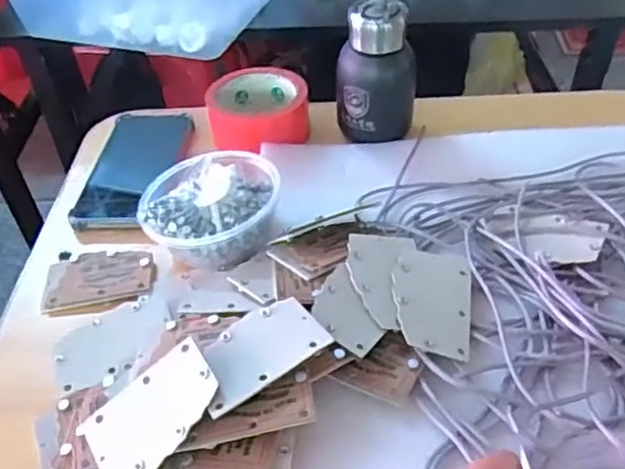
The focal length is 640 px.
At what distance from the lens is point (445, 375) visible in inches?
16.11

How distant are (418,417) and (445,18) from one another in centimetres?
61.6

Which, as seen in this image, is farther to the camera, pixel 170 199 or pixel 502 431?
pixel 170 199

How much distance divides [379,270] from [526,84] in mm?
807

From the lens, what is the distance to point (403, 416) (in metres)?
0.395

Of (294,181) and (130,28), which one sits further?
(130,28)

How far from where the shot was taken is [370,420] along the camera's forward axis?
1.292ft

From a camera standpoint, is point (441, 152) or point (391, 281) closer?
point (391, 281)

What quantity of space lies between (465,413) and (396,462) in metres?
0.053

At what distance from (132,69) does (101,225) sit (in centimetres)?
80.9

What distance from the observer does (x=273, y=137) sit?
614 millimetres

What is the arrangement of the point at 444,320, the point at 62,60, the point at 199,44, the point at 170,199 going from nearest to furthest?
the point at 444,320, the point at 170,199, the point at 199,44, the point at 62,60

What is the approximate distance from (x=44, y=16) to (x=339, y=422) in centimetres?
62.1

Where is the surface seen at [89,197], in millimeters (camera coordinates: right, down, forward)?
(-196, -33, 571)

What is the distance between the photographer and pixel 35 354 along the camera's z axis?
46.1cm

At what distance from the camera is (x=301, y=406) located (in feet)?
1.250

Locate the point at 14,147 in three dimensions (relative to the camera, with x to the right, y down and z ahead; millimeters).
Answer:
(-460, -134, 1005)

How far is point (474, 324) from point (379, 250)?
3.34 inches

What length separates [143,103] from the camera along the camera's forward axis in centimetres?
132.5

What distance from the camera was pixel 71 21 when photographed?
77.0 cm

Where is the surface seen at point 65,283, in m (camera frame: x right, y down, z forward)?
(-0.194, 0.039, 0.510)

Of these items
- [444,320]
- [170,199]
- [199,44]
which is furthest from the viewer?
[199,44]

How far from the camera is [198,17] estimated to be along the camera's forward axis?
709 millimetres
